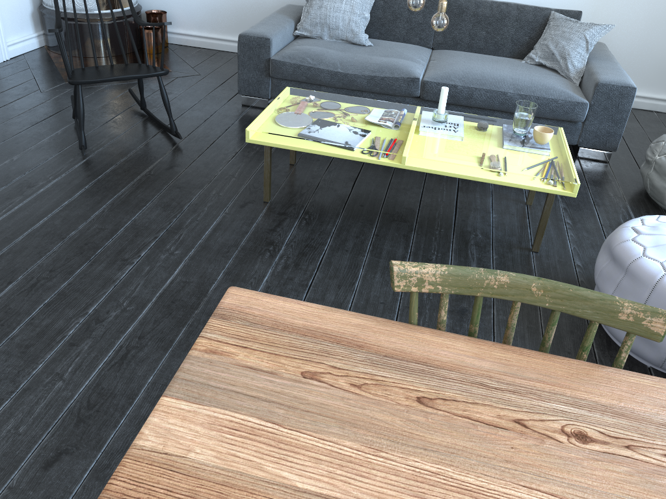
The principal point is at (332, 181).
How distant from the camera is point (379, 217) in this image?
8.83 ft

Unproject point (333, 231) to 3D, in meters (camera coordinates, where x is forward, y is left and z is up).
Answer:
(2.58, 0.00, -0.23)

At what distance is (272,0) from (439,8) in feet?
8.43

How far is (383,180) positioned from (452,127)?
9.67m

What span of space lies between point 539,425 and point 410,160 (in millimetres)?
1652

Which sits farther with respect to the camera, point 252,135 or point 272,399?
point 252,135

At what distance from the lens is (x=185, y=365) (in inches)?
35.6

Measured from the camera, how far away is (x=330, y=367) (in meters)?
0.92

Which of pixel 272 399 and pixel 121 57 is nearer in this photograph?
pixel 272 399

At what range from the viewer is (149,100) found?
12.4 feet

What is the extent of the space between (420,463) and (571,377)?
32 centimetres

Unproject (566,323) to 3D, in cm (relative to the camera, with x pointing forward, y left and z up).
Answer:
(213, -87, -53)

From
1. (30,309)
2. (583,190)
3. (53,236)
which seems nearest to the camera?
(30,309)

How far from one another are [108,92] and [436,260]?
2.58 metres

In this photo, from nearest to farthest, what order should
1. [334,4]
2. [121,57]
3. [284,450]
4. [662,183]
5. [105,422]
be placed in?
[284,450] → [105,422] → [662,183] → [334,4] → [121,57]

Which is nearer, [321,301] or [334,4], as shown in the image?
[321,301]

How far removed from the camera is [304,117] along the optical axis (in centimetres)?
1213

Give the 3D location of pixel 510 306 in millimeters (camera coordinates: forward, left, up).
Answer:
(2196, -679, -480)

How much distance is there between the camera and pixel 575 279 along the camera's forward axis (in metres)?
2.38

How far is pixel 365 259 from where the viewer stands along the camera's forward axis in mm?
2424

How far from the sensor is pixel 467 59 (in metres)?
3.77

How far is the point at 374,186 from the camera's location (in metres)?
2.96

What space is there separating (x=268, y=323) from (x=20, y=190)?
2164mm
